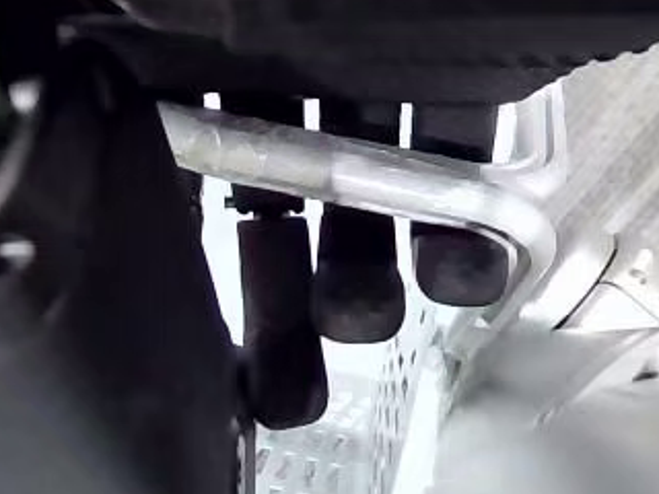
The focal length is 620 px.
Report the point-to-point distance between the metal handle near x=390, y=182 and the point at x=213, y=326.
A: 0.6 in
B: 1.3 in
B
ok so the point at x=538, y=194 and the point at x=165, y=215, which one is further away from the camera in this shot
A: the point at x=165, y=215
B: the point at x=538, y=194
B
Report the depth value at the metal handle near x=390, y=182.
A: 3.5 in
B: 2.0 in
A
